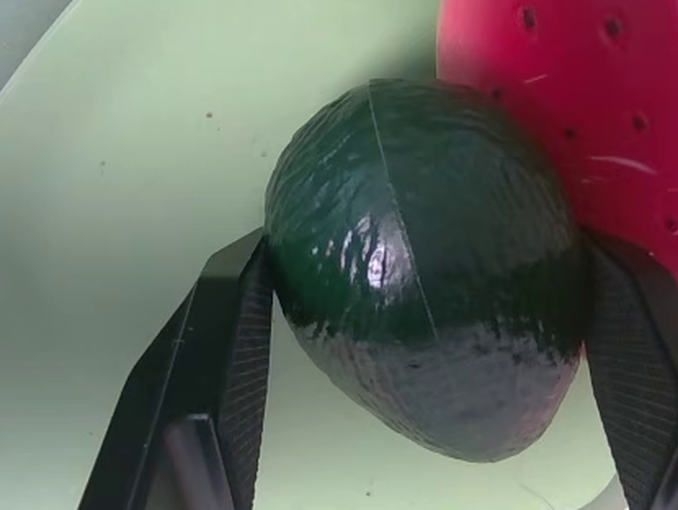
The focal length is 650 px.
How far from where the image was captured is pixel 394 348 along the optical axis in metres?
0.102

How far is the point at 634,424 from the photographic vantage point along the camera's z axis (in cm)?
9.5

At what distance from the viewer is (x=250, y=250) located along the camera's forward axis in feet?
0.377

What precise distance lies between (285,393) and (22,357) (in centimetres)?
6.1

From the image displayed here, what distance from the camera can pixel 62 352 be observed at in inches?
5.98

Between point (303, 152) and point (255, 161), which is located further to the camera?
point (255, 161)

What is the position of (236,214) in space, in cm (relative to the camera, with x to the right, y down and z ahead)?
(-2.4, -1.0, 15.5)

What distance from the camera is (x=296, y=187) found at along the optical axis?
108mm

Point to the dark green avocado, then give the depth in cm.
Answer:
(415, 226), 9.8 cm

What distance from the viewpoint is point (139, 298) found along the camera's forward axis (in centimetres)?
15.5

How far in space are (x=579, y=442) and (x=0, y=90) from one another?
17.2 centimetres

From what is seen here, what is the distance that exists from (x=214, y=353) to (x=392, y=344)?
1.09 inches

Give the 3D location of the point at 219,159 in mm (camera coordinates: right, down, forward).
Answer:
(-28, -22, 150)

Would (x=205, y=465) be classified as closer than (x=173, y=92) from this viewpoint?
Yes

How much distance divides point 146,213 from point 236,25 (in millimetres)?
48

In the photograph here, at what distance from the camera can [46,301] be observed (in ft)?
0.487

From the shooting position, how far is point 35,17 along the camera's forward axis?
130mm
